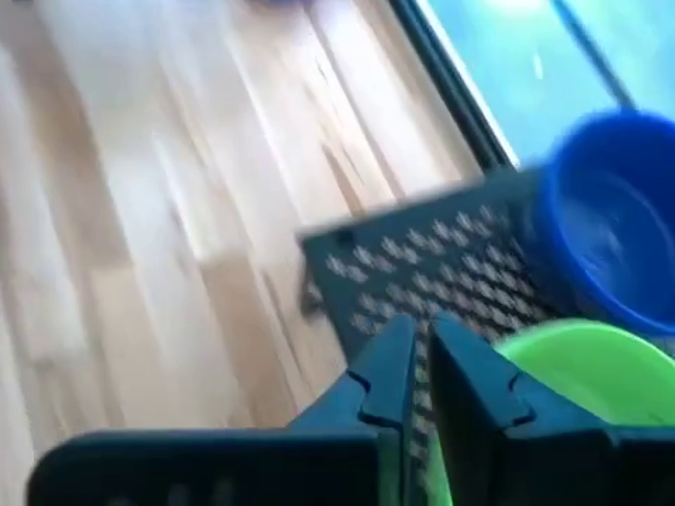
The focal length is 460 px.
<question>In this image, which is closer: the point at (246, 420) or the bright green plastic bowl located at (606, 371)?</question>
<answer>The nearer one is the bright green plastic bowl located at (606, 371).</answer>
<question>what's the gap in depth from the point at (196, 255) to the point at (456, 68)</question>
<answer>The point at (456, 68) is farther by 0.09 m.</answer>
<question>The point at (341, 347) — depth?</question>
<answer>Close to 0.22 m.</answer>
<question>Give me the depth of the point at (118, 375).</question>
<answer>I'd say 0.33 m.</answer>
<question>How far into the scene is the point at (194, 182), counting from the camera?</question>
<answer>I'd say 0.39 m.</answer>
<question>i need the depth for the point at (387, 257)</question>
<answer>0.24 m from the camera.</answer>
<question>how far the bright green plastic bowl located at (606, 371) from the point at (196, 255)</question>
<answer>Roughly 0.29 m.</answer>
